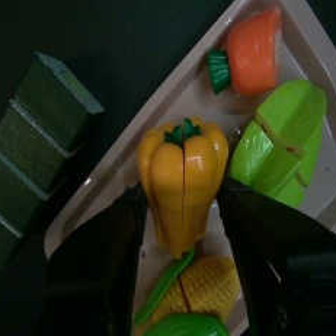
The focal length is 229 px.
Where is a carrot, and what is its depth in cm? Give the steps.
Pixel: (252, 53)
Edges: (227, 50), (278, 50)
Span in the image = 278 - 227 = 51 px
Real span ~ 2.7 cm
Distance from the camera = focal length * real span / span in the image = 229 * 2.7 / 51 = 12.1 cm
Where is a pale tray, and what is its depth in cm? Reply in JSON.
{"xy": [295, 12], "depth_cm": 13.8}
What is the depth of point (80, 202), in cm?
14.6
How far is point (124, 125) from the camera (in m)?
0.15
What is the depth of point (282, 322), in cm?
7.7
